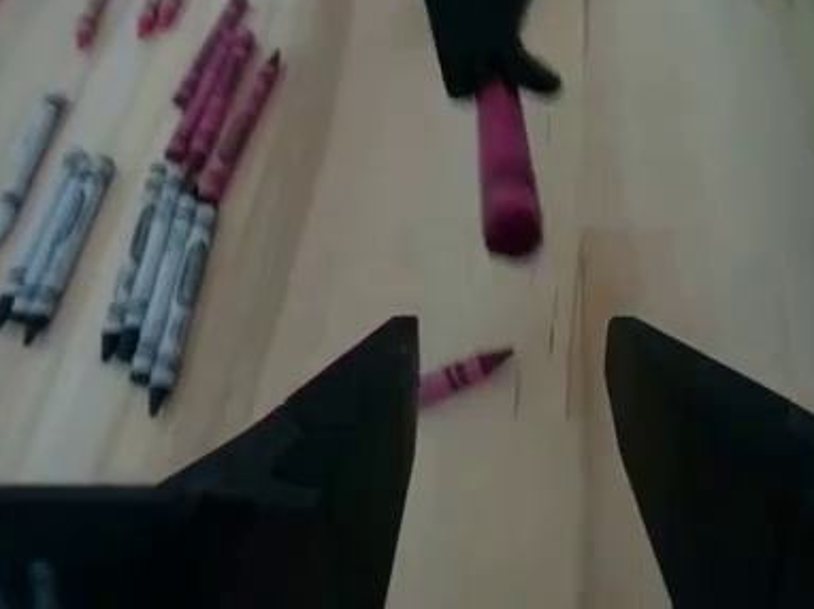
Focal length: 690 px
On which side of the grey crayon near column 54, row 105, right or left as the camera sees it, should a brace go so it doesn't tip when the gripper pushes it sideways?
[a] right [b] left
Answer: [b] left
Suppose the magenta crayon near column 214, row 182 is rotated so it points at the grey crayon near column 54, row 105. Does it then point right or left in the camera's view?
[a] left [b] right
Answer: [a] left
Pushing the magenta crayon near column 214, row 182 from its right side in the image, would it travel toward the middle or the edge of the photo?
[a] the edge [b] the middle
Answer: [a] the edge
